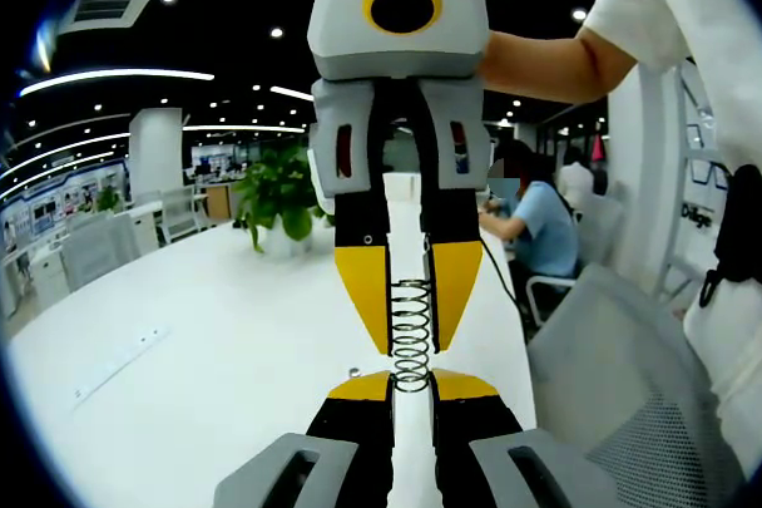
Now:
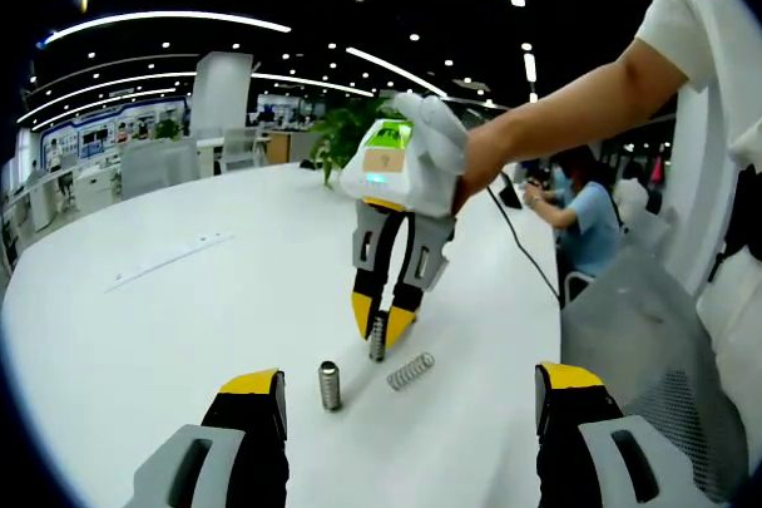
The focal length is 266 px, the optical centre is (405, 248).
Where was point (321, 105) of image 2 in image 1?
[255, 149]
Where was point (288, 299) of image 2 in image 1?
[231, 405]
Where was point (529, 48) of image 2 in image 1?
hidden
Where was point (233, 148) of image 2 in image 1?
[173, 210]
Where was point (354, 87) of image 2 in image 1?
[284, 125]
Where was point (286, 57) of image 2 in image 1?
[214, 105]
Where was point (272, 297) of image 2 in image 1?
[215, 405]
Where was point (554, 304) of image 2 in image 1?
[517, 340]
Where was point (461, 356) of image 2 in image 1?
[421, 440]
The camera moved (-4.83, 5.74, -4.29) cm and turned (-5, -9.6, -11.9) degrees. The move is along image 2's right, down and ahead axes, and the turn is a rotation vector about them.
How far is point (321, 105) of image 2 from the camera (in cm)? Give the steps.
In image 1: (255, 149)
Lens distortion: too large to triangulate
Depth: about 559.6 cm
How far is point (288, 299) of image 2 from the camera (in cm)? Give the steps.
In image 1: (231, 405)
Lens distortion: too large to triangulate
Depth: about 31.9 cm
